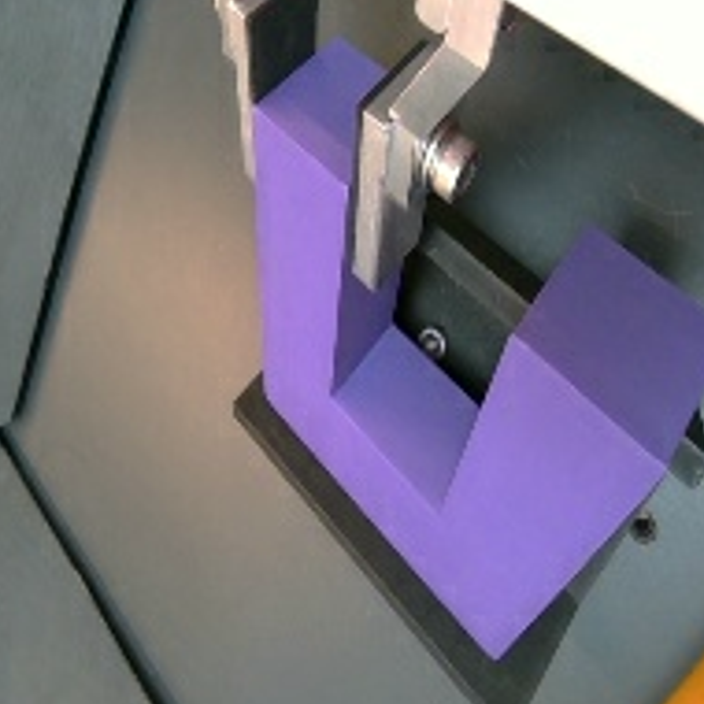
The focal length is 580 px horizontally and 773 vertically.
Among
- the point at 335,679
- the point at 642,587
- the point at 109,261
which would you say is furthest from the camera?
the point at 109,261

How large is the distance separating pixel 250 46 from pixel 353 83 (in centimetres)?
2.6

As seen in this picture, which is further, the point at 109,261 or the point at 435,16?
the point at 109,261

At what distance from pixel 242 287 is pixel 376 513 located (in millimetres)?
104

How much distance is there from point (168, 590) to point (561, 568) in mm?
214

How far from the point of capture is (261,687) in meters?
0.264

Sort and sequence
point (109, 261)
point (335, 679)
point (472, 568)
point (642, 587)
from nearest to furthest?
point (472, 568) < point (642, 587) < point (335, 679) < point (109, 261)

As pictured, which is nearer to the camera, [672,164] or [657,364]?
[657,364]

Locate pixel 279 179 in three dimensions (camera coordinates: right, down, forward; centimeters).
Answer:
(-1.8, -3.1, 13.8)

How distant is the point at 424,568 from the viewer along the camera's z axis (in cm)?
18.3

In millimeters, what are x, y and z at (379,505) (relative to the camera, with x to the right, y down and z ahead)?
(8, 36, 185)

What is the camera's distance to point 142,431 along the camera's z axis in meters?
0.288

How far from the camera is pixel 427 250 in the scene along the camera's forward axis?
162mm

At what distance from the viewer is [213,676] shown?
10.93 inches

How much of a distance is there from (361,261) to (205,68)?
0.159 meters

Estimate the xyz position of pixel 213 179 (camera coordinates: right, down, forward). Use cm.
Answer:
(-6.3, -5.9, 25.6)

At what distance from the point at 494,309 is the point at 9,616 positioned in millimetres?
292

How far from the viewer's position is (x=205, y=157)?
257 mm

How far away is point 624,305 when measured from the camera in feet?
0.379

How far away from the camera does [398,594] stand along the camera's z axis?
18.7 centimetres

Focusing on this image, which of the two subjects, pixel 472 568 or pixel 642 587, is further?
pixel 642 587

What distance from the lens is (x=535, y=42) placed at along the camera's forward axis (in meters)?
0.191

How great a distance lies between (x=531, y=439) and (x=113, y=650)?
0.262 metres
